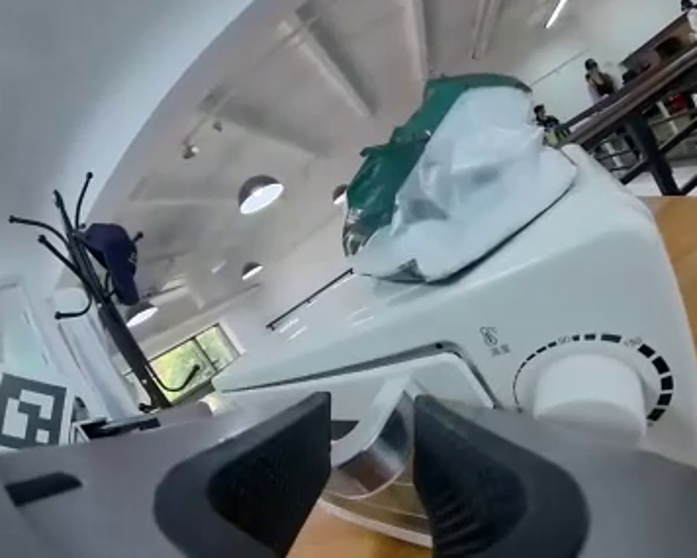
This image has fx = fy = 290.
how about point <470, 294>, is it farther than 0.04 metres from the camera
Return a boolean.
true

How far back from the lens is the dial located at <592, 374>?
Roughly 0.076 metres from the viewpoint.

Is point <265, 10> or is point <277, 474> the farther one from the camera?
Point <265, 10> is the more distant one.

